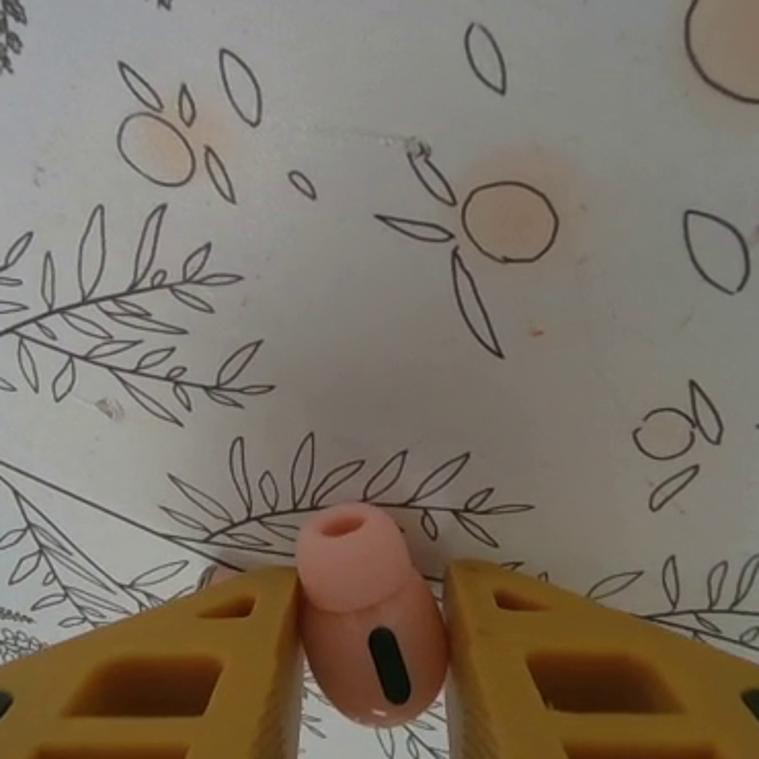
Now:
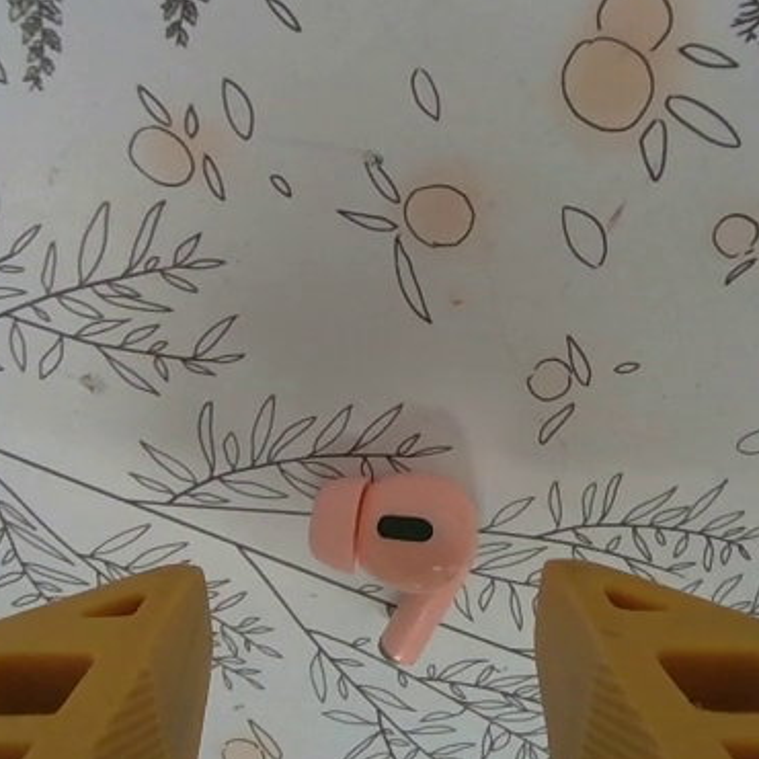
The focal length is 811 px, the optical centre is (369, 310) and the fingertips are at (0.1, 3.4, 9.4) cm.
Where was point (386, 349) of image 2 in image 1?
[446, 387]
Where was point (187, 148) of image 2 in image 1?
[185, 139]
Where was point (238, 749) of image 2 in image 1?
out of view
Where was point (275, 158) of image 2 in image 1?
[292, 150]
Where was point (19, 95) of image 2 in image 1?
out of view
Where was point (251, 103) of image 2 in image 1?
[256, 79]
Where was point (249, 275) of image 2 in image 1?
[272, 294]
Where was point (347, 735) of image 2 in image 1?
out of view
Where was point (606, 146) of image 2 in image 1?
[752, 125]
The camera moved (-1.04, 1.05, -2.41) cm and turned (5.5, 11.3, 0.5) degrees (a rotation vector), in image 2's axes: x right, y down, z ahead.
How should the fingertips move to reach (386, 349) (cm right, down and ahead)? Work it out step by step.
In image 1: (446, 387)
Lens distortion: small
Corrected for the turn = (446, 387) rotated by (-5.5, -11.3, -0.5) degrees = (286, 467)
Disparity in y = 467 - 349 = 118 px
Pixels from centre = 467 - 310 = 157 px
Depth = (focal length · move down - pixels from centre · move ahead) / disparity = (811 · 1.05 - 157 · (-2.41)) / 118 = (851.55 - (-378.37)) / 118 = 1229.92 / 118 = 10.4 cm
Right of the camera = (x - centre x) · depth / focal length = (386 - 369) · 10.4 / 811 = 0.2 cm
Down from the camera = (y - centre y) · depth / focal length = (349 - 310) · 10.4 / 811 = 0.5 cm
Offset = (right, down, depth) - fingertips = (0.2, 0.5, 10.4) - (0.1, 3.4, 9.4) = (0.1, -2.9, 1.0) cm
Between the fingers? no
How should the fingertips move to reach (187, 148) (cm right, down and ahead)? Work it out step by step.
In image 1: (185, 139)
Lens distortion: small
Corrected for the turn = (185, 139) rotated by (-5.5, -11.3, -0.5) degrees = (10, 213)
Disparity in x = 10 - 187 = -177 px
Pixels from centre = 10 - 369 = -359 px
Depth = (focal length · move right - pixels from centre · move ahead) / disparity = (811 · (-1.04) - (-359) · (-2.41)) / (-177) = (-843.44 - 865.19) / (-177) = -1708.63 / (-177) = 9.7 cm
Right of the camera = (x - centre x) · depth / focal length = (187 - 369) · 9.7 / 811 = -2.2 cm
Down from the camera = (y - centre y) · depth / focal length = (148 - 310) · 9.7 / 811 = -1.9 cm
Offset = (right, down, depth) - fingertips = (-2.2, -1.9, 9.7) - (0.1, 3.4, 9.4) = (-2.3, -5.3, 0.3) cm
Between the fingers? no
